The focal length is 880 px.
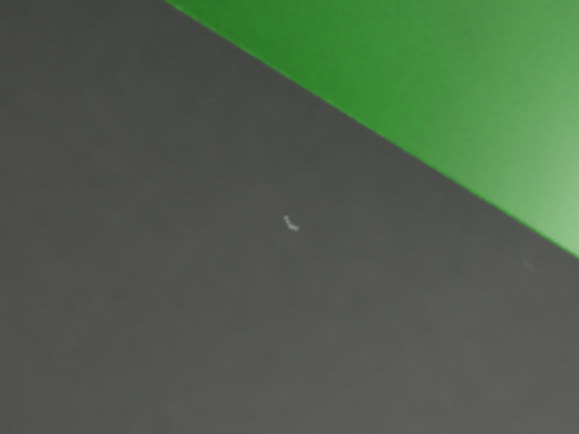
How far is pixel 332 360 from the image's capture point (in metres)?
0.160

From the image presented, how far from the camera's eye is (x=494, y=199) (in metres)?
0.116

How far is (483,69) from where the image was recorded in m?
0.109

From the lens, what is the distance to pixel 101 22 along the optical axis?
132 millimetres

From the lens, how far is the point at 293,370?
0.524 feet

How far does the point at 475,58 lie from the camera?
0.108 m
